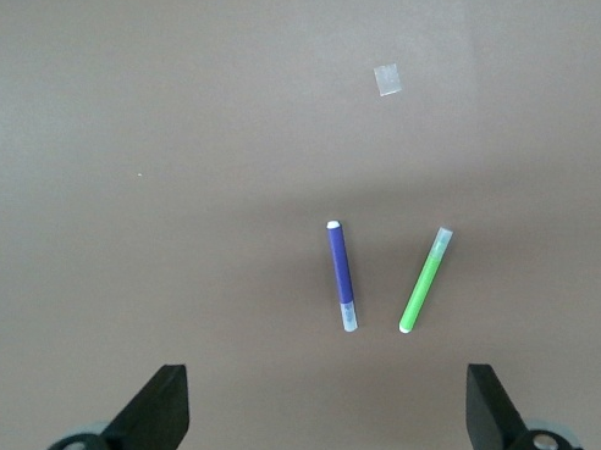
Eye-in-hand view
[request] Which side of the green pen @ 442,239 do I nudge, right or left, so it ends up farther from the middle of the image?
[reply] left
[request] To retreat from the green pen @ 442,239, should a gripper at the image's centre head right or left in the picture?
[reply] left
